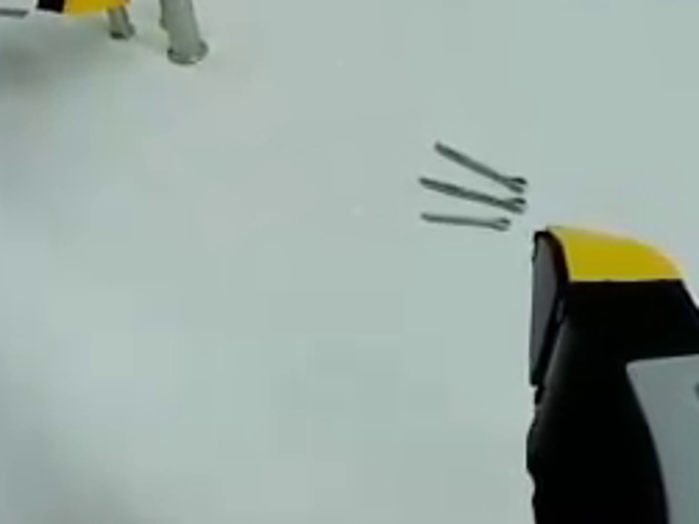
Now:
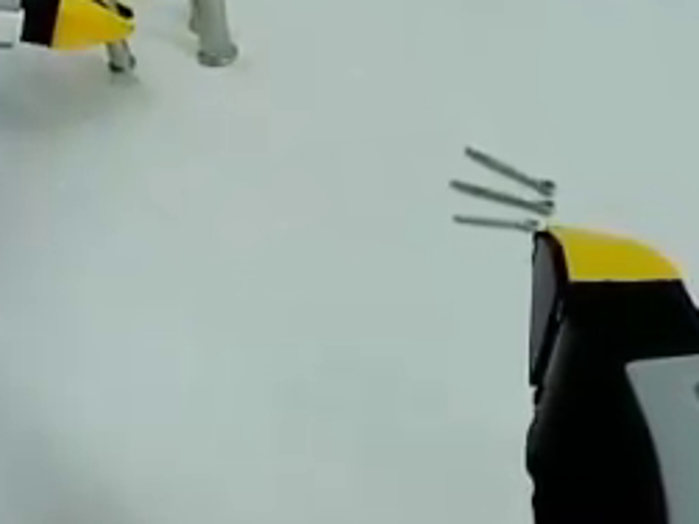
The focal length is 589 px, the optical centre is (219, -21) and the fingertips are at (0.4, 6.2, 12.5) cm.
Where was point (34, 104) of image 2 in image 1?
[17, 98]
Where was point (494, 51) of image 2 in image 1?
[469, 44]
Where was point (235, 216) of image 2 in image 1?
[208, 211]
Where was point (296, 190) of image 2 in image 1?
[268, 186]
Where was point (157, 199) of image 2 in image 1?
[133, 193]
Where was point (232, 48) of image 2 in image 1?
[202, 46]
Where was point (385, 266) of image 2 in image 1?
[356, 264]
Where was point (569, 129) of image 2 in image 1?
[544, 123]
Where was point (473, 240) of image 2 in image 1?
[445, 238]
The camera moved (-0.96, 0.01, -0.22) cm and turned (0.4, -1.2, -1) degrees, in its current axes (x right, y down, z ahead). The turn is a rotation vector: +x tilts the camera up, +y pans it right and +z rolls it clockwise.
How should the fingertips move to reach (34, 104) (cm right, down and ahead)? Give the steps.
In image 1: (17, 98)
Lens distortion: too large to triangulate
Depth by eye ≈ 36.1 cm
Right of the camera ≈ -11.9 cm
Down from the camera ≈ 8.1 cm
Offset = (right, down, depth) - fingertips = (-11.9, 8.1, 36.1) - (0.4, 6.2, 12.5) = (-12.3, 1.9, 23.6) cm
Between the fingers? no
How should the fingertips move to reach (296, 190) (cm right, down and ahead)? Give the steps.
In image 1: (268, 186)
Lens distortion: too large to triangulate
Depth by eye ≈ 26.7 cm
Right of the camera ≈ 3.7 cm
Down from the camera ≈ 10.1 cm
Offset = (right, down, depth) - fingertips = (3.7, 10.1, 26.7) - (0.4, 6.2, 12.5) = (3.3, 3.9, 14.2) cm
Between the fingers? no
